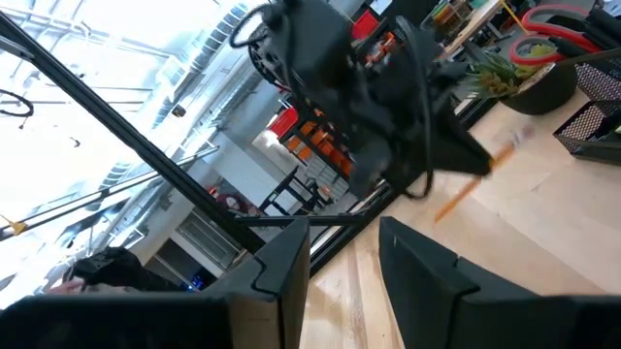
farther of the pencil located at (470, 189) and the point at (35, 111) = the point at (35, 111)
